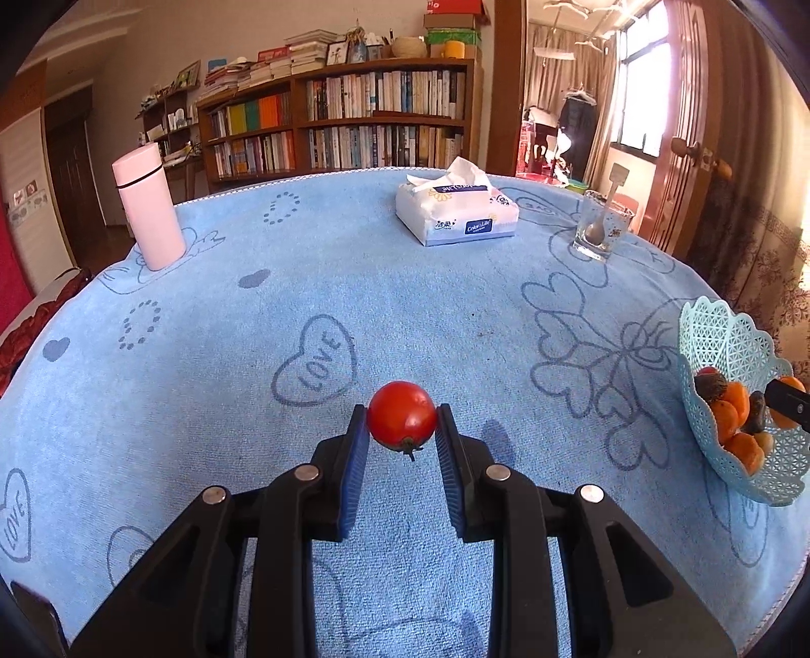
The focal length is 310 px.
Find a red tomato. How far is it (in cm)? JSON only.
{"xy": [400, 419], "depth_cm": 10.8}
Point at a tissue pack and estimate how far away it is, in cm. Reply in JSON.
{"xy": [443, 211], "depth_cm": 30.4}
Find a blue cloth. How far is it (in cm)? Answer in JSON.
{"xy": [164, 384], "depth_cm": 17.8}
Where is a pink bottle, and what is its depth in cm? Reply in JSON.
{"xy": [147, 213], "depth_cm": 25.5}
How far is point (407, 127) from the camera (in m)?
1.09
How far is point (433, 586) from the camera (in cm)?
10.9
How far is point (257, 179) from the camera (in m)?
1.50
